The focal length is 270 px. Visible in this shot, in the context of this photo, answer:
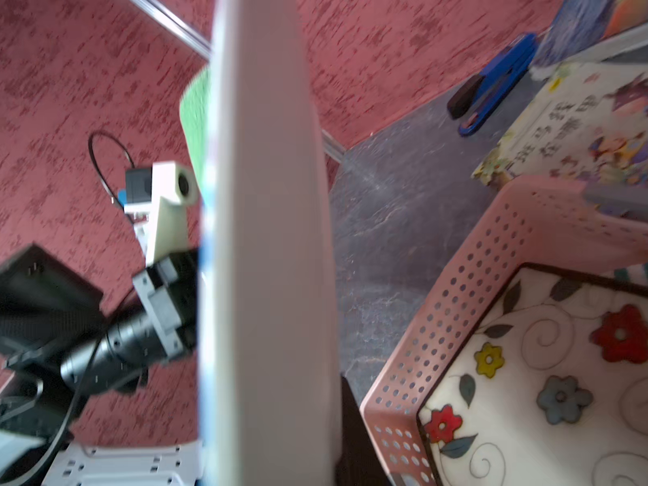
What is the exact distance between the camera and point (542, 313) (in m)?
0.259

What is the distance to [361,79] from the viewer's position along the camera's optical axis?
669 mm

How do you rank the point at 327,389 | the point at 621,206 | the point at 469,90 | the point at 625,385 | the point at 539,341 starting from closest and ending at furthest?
the point at 327,389
the point at 625,385
the point at 621,206
the point at 539,341
the point at 469,90

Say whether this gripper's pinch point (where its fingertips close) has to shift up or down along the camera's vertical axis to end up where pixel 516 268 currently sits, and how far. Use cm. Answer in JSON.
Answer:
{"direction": "up", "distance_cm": 2.3}

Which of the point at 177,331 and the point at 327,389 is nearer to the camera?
the point at 327,389

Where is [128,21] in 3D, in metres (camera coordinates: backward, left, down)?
(-0.654, 0.489, -0.515)

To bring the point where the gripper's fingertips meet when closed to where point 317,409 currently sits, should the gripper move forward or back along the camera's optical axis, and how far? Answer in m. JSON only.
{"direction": "back", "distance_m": 0.035}

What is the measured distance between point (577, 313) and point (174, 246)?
33.3cm

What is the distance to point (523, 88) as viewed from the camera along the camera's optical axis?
42.0 cm

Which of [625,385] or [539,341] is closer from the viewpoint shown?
[625,385]

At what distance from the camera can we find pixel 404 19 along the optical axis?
516mm

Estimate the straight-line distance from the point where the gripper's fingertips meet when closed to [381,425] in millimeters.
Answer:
257

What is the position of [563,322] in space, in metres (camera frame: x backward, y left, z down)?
(-0.235, -0.201, 0.062)

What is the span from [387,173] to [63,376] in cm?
59.9

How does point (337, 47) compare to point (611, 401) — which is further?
point (337, 47)

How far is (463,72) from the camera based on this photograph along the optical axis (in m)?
0.567

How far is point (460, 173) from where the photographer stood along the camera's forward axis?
45.0 centimetres

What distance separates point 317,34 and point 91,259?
689mm

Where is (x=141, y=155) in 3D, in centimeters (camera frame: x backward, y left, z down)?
(-65.5, 44.9, -20.1)

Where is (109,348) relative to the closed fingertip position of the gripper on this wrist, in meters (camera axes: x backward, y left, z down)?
(-0.112, 0.169, 0.027)

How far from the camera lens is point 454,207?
0.431m

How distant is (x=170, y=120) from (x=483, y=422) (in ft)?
2.723

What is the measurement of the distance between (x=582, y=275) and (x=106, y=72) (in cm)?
92.6

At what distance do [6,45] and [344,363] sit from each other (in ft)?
2.977

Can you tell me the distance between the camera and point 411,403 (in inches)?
12.91

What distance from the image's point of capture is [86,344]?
0.692 ft

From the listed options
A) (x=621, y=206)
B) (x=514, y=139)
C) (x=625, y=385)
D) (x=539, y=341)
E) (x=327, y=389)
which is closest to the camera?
(x=327, y=389)
